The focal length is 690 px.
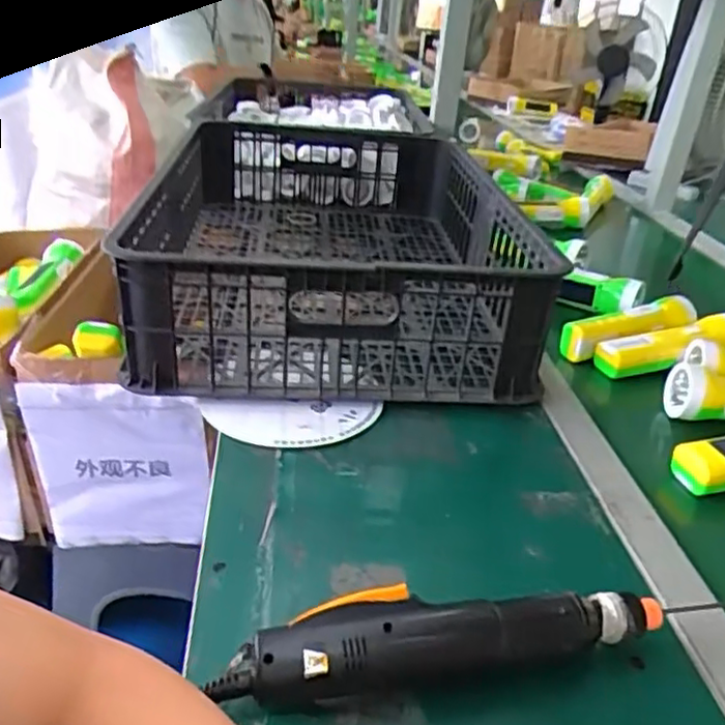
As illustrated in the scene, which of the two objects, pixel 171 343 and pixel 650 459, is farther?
pixel 650 459

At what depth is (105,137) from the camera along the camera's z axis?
3.673 feet

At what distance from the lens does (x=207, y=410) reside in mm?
603

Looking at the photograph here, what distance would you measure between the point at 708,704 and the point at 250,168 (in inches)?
36.75

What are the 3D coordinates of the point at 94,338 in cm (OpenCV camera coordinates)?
(-26.0, -2.4, 67.2)

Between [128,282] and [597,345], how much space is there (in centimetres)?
47.3

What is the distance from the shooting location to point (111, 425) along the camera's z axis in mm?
712

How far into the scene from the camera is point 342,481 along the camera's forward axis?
547 mm

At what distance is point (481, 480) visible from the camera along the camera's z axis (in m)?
0.56

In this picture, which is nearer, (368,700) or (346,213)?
(368,700)

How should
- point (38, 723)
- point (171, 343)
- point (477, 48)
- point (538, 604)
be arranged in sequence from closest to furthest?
point (38, 723) → point (538, 604) → point (171, 343) → point (477, 48)

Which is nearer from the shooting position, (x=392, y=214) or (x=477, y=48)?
(x=392, y=214)

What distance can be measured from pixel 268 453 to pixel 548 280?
27.3 cm

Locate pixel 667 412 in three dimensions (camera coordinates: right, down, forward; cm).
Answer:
(30.0, 4.9, 68.2)

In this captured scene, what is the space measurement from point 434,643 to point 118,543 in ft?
1.68

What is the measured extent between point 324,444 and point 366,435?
1.47 inches

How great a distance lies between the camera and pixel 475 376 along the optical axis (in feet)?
2.26

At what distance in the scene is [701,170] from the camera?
164.3 centimetres

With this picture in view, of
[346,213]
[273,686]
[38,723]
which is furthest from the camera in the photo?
[346,213]

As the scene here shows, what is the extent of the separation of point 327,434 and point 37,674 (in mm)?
323

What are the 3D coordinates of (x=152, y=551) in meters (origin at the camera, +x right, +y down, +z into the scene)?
(-0.241, 0.217, 0.795)

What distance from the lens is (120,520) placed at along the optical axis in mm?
769

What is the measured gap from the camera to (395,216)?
110.3cm
